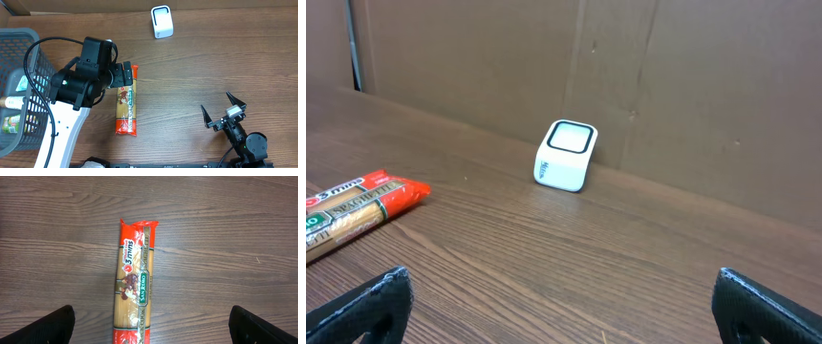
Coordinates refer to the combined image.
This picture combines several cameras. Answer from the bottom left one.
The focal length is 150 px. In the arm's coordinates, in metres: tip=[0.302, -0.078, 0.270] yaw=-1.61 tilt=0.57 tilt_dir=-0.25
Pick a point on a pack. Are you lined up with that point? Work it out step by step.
Pack: pixel (135, 283)
Going straight down, the gripper lands at: (133, 286)
Gap right in the picture ≈ 0.004 m
Gap up in the picture ≈ 0.006 m
Picture right, in the arm's axes = (cos(yaw), sin(yaw)) = (cos(-1.61), sin(-1.61)) = (-0.039, -0.999)
Picture up, in the arm's axes = (-sin(yaw), cos(yaw)) = (0.999, -0.039)
Move = gap right * picture right + gap up * picture up = 0.004 * (-0.039, -0.999) + 0.006 * (0.999, -0.039) = (0.006, -0.004) m
Target = tip + move = (0.302, -0.078) + (0.006, -0.004) = (0.308, -0.082) m
Distance to move = sqrt(0.006^2 + (-0.004)^2) = 0.007 m
Lined up (within 0.02 m)? 0.007 < 0.02, so yes
